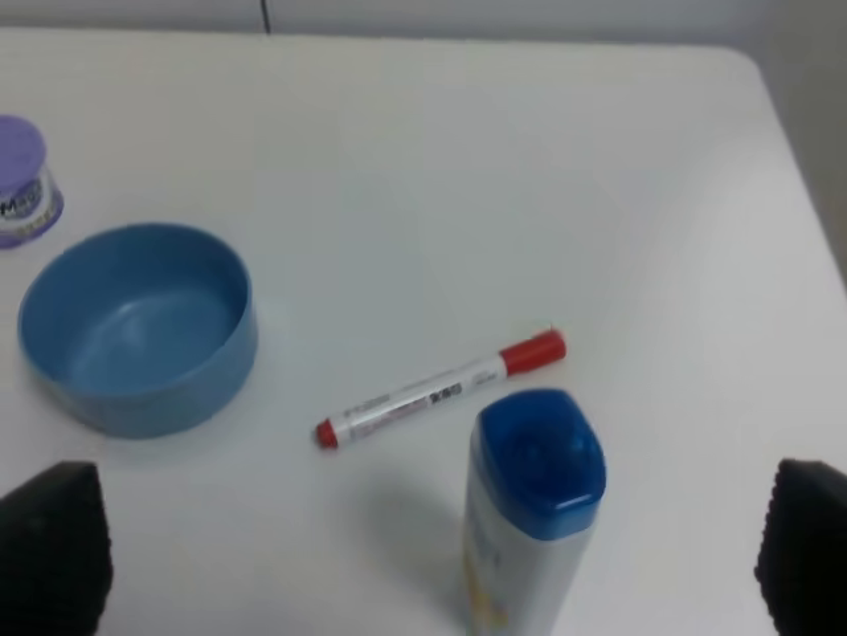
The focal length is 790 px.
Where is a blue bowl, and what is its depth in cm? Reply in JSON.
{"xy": [134, 325], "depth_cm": 44.2}
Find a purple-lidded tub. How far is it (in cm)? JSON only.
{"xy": [24, 179], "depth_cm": 45.8}
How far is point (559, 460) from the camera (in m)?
0.221
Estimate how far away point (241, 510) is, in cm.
37.6
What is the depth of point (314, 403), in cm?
41.4
